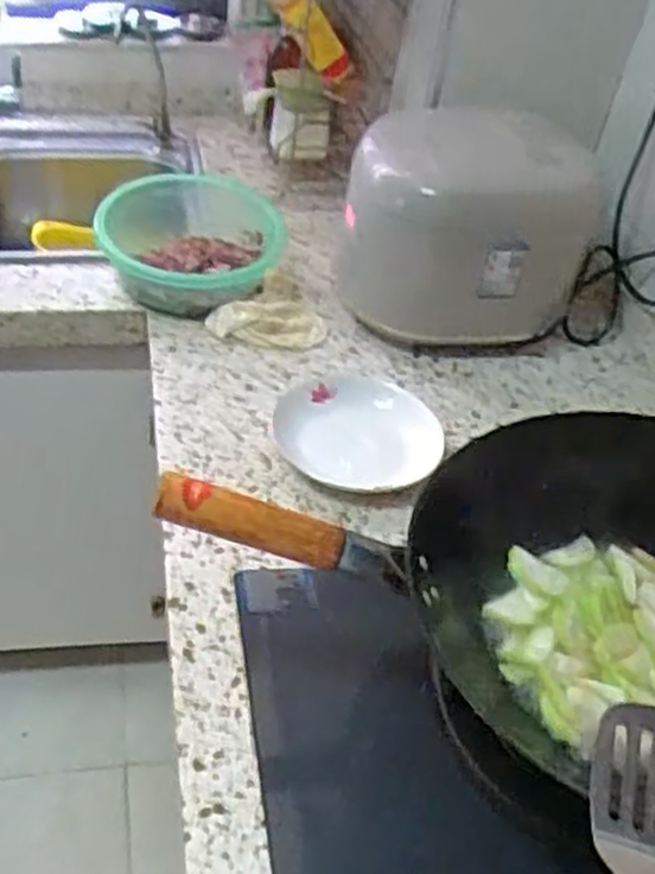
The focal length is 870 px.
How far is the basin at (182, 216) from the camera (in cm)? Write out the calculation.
Edges: (95, 243), (287, 243)
True span ~ 23.5 cm
Apparent span = 287 - 95 = 192 px
Distance from the camera = focal length * true span / apparent span = 870 * 23.5 / 192 = 106.5 cm
